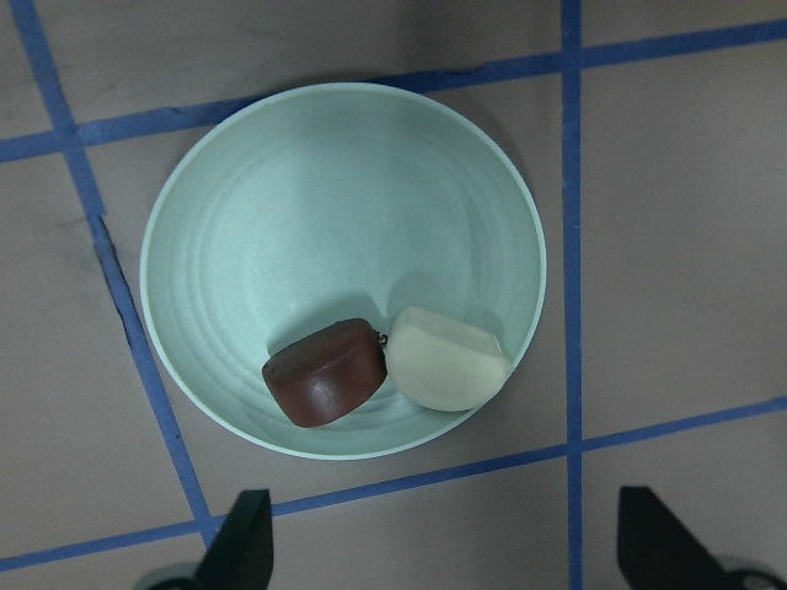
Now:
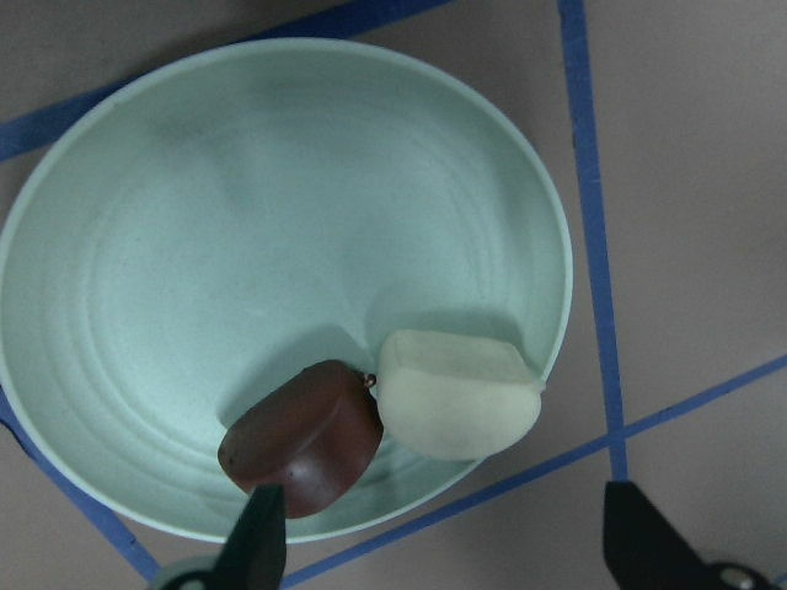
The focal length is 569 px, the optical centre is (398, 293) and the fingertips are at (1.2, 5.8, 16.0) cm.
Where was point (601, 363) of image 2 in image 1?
[567, 377]
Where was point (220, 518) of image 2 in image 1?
[250, 422]
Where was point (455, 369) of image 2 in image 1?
[447, 335]
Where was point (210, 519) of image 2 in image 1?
[244, 420]
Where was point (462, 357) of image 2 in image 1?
[454, 330]
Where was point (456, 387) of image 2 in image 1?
[445, 348]
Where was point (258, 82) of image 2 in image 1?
[355, 110]
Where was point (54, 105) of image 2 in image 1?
[220, 101]
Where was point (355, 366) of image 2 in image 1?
[375, 327]
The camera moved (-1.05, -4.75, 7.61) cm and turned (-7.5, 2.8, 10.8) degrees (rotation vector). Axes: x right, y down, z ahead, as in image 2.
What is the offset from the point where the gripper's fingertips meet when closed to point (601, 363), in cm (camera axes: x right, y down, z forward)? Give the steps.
Same point in image 1: (567, 377)
Lens distortion: small
Corrected for the turn = (567, 377) rotated by (7.5, -2.8, -10.8) degrees = (542, 272)
Parallax in y = 272 - 363 = -91 px
Pixels from centre = 272 - 293 = -21 px
Depth = (focal length * move down - pixels from centre * move ahead) / parallax = (569 * (-4.75) - (-21) * 7.61) / (-91) = (-2702.75 - (-159.81)) / (-91) = -2542.94 / (-91) = 27.9 cm
Right of the camera = (x - centre x) * depth / focal length = (601 - 398) * 27.9 / 569 = 10.0 cm
Down from the camera = (y - centre y) * depth / focal length = (363 - 293) * 27.9 / 569 = 3.4 cm
Offset = (right, down, depth) - fingertips = (10.0, 3.4, 27.9) - (1.2, 5.8, 16.0) = (8.8, -2.4, 11.9) cm
Would closing now pinch that exact spot? no
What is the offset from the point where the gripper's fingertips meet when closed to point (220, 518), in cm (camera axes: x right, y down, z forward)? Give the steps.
Same point in image 1: (250, 422)
Lens distortion: small
Corrected for the turn = (250, 422) rotated by (7.5, -2.8, -10.8) degrees = (244, 375)
Parallax in y = 375 - 518 = -143 px
Pixels from centre = 375 - 293 = 82 px
Depth = (focal length * move down - pixels from centre * move ahead) / parallax = (569 * (-4.75) - 82 * 7.61) / (-143) = (-2702.75 - 624.02) / (-143) = -3326.77 / (-143) = 23.3 cm
Right of the camera = (x - centre x) * depth / focal length = (220 - 398) * 23.3 / 569 = -7.3 cm
Down from the camera = (y - centre y) * depth / focal length = (518 - 293) * 23.3 / 569 = 9.2 cm
Offset = (right, down, depth) - fingertips = (-7.3, 9.2, 23.3) - (1.2, 5.8, 16.0) = (-8.5, 3.4, 7.3) cm
Would closing now pinch that exact spot? no
